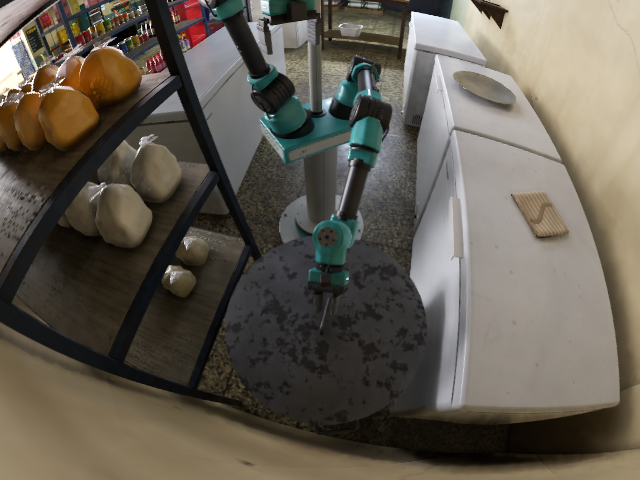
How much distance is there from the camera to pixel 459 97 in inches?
51.06

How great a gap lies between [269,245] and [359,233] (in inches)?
22.42

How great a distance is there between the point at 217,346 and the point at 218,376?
0.553ft

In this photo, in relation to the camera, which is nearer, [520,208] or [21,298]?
[21,298]

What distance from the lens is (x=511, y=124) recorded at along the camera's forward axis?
1175 mm

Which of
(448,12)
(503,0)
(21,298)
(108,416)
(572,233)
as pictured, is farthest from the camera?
(448,12)

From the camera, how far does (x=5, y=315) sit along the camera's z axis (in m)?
0.209

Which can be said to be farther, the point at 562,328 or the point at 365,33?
the point at 365,33

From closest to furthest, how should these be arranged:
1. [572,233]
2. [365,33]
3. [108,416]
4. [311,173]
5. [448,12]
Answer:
[108,416] → [572,233] → [311,173] → [365,33] → [448,12]

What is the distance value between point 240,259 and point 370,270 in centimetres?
48.4

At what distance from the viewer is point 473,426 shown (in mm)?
1148

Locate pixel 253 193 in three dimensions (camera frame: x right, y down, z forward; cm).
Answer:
(-48.7, -34.1, 207.5)

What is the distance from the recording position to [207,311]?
938mm

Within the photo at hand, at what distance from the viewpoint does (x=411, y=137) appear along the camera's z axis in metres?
2.465

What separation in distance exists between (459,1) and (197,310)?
6.033 metres

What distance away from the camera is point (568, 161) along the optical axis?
113.7cm

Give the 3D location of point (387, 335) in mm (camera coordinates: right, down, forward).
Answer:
(190, 269, 774)

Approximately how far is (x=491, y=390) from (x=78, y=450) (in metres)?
0.741

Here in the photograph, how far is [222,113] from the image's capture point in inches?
62.45

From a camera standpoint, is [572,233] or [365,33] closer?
[572,233]

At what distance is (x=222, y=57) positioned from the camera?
5.510 feet

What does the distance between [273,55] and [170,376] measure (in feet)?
8.623

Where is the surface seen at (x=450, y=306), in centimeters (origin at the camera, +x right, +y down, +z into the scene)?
(39.4, 20.1, 80.3)
